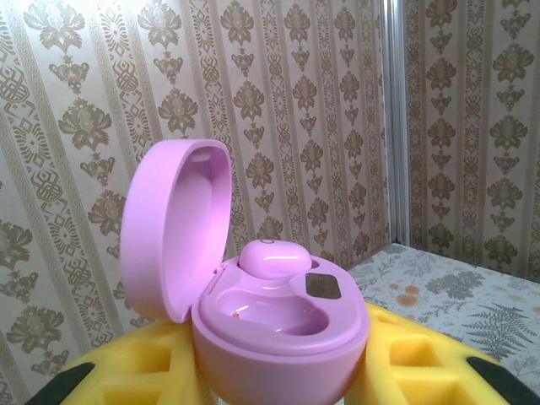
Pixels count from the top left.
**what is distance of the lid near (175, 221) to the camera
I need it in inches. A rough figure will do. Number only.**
3

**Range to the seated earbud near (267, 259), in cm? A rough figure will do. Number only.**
9

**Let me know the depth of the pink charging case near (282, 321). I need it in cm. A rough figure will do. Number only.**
7

